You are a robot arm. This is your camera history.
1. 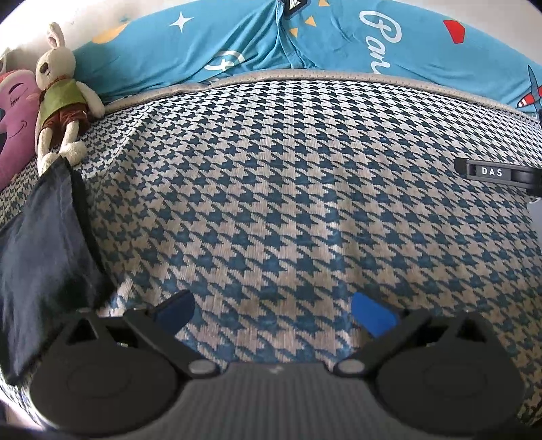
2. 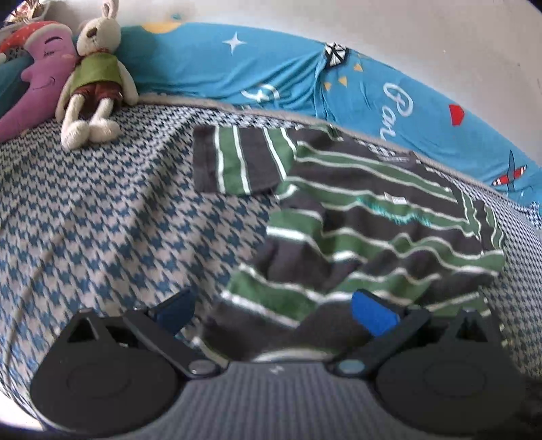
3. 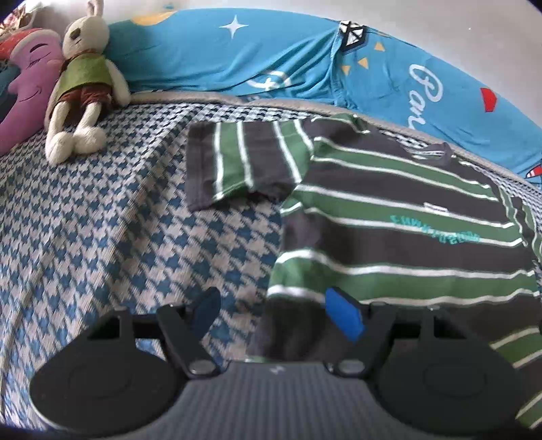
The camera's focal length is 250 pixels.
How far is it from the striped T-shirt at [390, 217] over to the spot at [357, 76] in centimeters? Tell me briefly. That's roughly 27.5 cm.
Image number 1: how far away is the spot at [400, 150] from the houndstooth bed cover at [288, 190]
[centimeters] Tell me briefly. Best guess: 9.6 cm.
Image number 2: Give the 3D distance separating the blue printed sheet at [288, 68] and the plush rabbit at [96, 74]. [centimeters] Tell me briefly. roughly 36.1 cm
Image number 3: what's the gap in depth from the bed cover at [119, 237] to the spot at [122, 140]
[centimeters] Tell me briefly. I'd say 10.1 cm.
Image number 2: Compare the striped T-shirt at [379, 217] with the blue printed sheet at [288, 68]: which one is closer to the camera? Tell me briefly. The striped T-shirt, I think.
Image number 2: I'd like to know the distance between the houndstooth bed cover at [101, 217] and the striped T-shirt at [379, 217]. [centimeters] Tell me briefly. Best guess: 31.9 cm.
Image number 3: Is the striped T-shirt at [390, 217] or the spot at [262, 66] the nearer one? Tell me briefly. The striped T-shirt at [390, 217], I think.
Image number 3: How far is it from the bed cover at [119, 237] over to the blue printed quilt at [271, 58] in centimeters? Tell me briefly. About 35.6 cm, straight-line.
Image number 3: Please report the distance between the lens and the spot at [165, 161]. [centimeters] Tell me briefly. It's about 24.9 cm away.
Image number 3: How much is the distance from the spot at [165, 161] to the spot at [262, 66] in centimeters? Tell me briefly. It comes to 24.2 cm.
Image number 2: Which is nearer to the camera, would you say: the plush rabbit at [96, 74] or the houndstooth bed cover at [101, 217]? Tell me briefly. The houndstooth bed cover is nearer the lens.
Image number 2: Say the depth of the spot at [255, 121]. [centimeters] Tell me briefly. Looks like 40.4 cm.
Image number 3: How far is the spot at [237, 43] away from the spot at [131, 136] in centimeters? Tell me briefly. approx 23.2 cm
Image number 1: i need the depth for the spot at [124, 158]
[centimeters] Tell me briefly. That's 17.0 cm.
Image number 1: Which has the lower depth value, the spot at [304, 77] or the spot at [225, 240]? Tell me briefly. That would be the spot at [225, 240].
